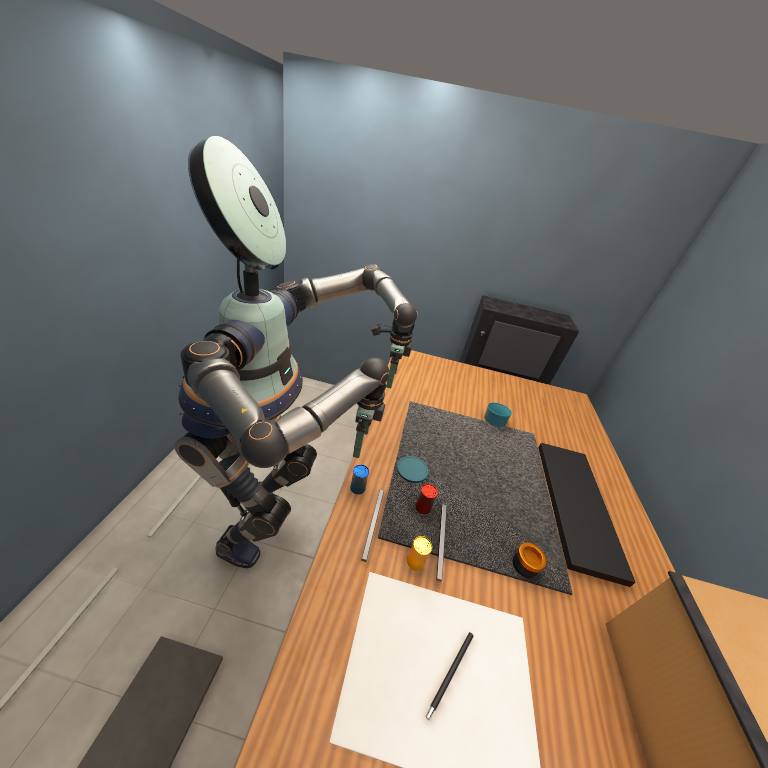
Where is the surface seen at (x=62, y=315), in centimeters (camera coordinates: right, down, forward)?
(-108.6, -23.1, 114.8)

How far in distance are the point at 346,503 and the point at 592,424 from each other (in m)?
1.172

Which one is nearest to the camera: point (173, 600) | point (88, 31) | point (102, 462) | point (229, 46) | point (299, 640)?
point (299, 640)

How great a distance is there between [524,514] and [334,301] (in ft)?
5.640

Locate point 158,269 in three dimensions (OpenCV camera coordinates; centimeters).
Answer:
(-99.1, -50.3, 149.3)

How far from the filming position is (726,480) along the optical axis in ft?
4.014

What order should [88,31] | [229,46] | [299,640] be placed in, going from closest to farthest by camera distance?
[299,640] < [88,31] < [229,46]

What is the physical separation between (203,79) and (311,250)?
0.867 metres

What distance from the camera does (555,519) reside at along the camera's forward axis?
106.0cm

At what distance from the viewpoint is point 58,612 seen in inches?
49.45

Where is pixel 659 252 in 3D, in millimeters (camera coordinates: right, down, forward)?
(1414, -675, 1744)

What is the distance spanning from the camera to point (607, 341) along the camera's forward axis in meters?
2.043

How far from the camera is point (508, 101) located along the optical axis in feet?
5.065

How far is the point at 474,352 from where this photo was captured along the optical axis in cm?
200.7

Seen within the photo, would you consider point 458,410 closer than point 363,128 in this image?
Yes

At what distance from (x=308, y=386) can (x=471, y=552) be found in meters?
1.900

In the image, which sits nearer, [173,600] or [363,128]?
[173,600]

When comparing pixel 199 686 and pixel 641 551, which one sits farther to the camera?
pixel 199 686

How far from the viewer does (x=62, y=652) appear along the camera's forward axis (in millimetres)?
1171

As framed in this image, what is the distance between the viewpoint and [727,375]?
4.347 ft

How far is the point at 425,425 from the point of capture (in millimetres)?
1302

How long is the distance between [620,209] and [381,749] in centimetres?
219.3

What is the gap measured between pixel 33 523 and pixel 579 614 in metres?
1.800
